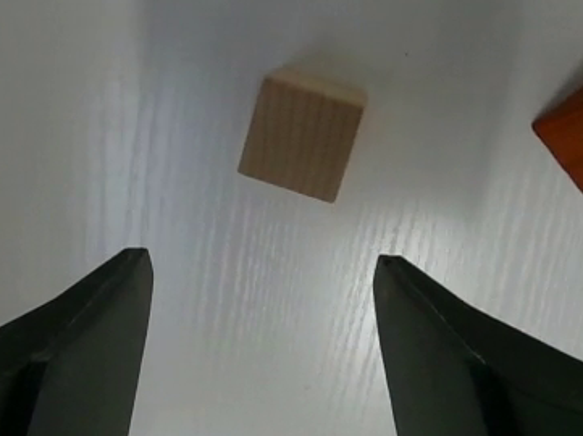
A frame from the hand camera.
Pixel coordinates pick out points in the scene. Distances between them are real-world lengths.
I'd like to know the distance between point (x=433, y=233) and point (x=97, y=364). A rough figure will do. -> Approx. 13 cm.
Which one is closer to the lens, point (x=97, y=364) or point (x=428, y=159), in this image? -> Point (x=97, y=364).
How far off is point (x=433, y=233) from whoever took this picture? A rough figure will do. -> Approx. 21 cm.
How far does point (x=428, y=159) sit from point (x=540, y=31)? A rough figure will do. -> Approx. 5 cm.
